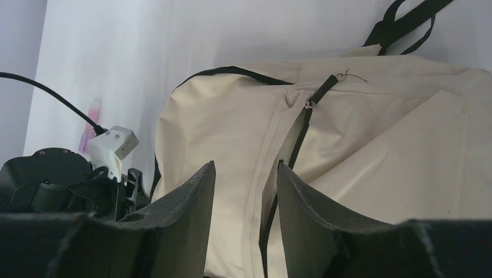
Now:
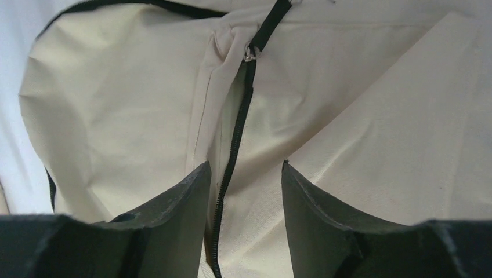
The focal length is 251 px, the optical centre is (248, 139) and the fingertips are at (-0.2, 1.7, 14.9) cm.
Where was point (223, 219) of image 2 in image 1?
[275, 214]
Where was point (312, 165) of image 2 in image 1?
[344, 177]
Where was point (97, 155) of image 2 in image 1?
[189, 165]
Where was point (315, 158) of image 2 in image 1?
[347, 173]
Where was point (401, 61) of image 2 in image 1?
[409, 118]
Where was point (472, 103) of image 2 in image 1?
[466, 150]
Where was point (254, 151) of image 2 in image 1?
[305, 167]
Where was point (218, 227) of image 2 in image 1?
[270, 222]
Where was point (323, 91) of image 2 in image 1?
[356, 133]
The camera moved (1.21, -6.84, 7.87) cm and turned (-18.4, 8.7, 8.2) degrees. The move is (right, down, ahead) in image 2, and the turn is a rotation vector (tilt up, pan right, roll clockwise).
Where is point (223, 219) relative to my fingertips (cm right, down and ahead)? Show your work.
In image 1: (275, 214)
Lens distortion: small
Without the rotation = (275, 214) rotated by (18.4, -8.7, -8.2) degrees = (241, 130)
Disparity in y = 130 - 219 = -89 px
Pixels from centre = 130 - 139 = -9 px
Depth = (focal length × move down - pixels from centre × move ahead) / disparity = (251 × (-6.84) - (-9) × 7.87) / (-89) = (-1716.84 - (-70.83)) / (-89) = -1646.01 / (-89) = 18.5 cm
Right of the camera = (x - centre x) × depth / focal length = (223 - 248) × 18.5 / 251 = -1.8 cm
Down from the camera = (y - centre y) × depth / focal length = (219 - 139) × 18.5 / 251 = 5.9 cm
Offset = (right, down, depth) - fingertips = (-1.8, 5.9, 18.5) - (-0.2, 1.7, 14.9) = (-1.6, 4.2, 3.6) cm
Is that point where the fingertips would close? no
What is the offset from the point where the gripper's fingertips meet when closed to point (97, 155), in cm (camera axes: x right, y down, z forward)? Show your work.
In image 1: (189, 165)
Lens distortion: small
Without the rotation = (189, 165) rotated by (18.4, -8.7, -8.2) degrees = (144, 95)
Disparity in y = 95 - 155 = -60 px
Pixels from centre = 95 - 139 = -44 px
Depth = (focal length × move down - pixels from centre × move ahead) / disparity = (251 × (-6.84) - (-44) × 7.87) / (-60) = (-1716.84 - (-346.28)) / (-60) = -1370.56 / (-60) = 22.8 cm
Right of the camera = (x - centre x) × depth / focal length = (97 - 248) × 22.8 / 251 = -13.7 cm
Down from the camera = (y - centre y) × depth / focal length = (155 - 139) × 22.8 / 251 = 1.5 cm
Offset = (right, down, depth) - fingertips = (-13.7, 1.5, 22.8) - (-0.2, 1.7, 14.9) = (-13.5, -0.2, 7.9) cm
Is that point where the fingertips would close? no
